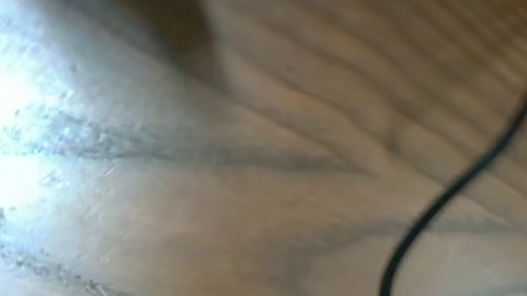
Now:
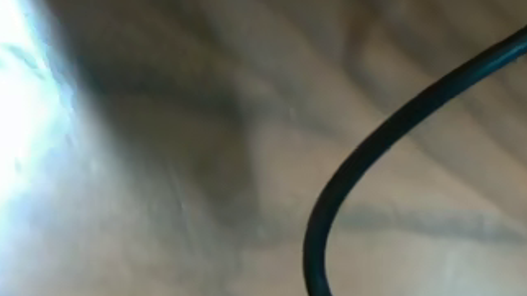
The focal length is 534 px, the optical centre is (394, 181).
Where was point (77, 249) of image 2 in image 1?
[204, 266]
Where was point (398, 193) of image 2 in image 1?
[412, 207]
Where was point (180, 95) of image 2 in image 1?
[273, 161]
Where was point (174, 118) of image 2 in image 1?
[268, 176]
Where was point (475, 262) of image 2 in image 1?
[471, 250]
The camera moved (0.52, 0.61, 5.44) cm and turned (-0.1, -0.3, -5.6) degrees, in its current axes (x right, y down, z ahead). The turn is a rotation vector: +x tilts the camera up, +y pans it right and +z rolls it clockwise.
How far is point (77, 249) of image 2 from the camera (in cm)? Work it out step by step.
In image 1: (204, 266)
Lens distortion: small
Without the rotation = (204, 266) rotated by (0.1, 0.3, 5.6) degrees = (200, 246)
Shift in x = 200 - 77 = 123 px
Pixels from centre = 200 - 394 = -194 px
Depth = (focal length * move right - pixels from centre * move ahead) / shift = (534 * 0.52 - (-194) * 5.44) / 123 = (277.68 - (-1055.36)) / 123 = 1333.04 / 123 = 10.8 cm
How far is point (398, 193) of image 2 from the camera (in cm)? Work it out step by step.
In image 1: (412, 207)
Lens distortion: small
Without the rotation = (412, 207) rotated by (0.1, 0.3, 5.6) degrees = (412, 208)
Shift in y = 208 - 193 = 15 px
Pixels from centre = 208 - 181 = 27 px
Depth = (focal length * move down - pixels from centre * move ahead) / shift = (534 * 0.61 - 27 * 5.44) / 15 = (325.74 - 146.88) / 15 = 178.86 / 15 = 11.9 cm
